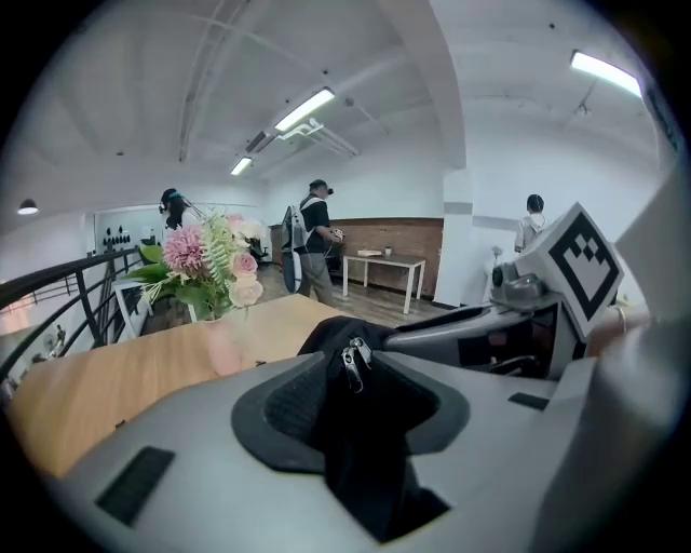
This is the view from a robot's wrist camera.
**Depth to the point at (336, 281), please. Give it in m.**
3.60 meters

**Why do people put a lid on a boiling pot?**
To keep the heat in

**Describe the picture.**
A fisheye view shows a grey gripper at a black zippered item by a wooden table with a vase of flowers, with people standing in a white-walled room behind.

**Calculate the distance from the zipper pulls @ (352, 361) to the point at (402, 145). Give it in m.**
3.43 meters

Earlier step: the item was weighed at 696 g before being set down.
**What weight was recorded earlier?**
The recorded weight was 696 g.

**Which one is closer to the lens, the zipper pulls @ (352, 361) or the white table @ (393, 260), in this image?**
the zipper pulls

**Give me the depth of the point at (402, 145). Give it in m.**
2.37 meters

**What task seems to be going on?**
The gripper seems to be handling a black zippered bag at a wooden table.

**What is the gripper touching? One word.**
Bag

